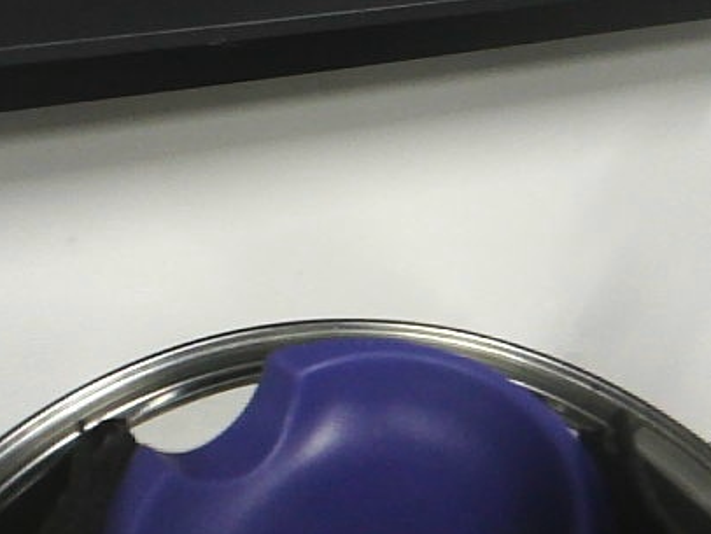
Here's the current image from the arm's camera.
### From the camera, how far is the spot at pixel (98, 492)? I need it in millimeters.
91 mm.

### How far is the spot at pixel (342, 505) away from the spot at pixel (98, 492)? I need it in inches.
1.0 in.

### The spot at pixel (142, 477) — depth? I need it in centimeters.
9.4 cm.

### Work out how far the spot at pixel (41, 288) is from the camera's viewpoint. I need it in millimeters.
390 mm.

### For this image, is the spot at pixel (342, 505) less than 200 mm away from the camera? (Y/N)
Y.

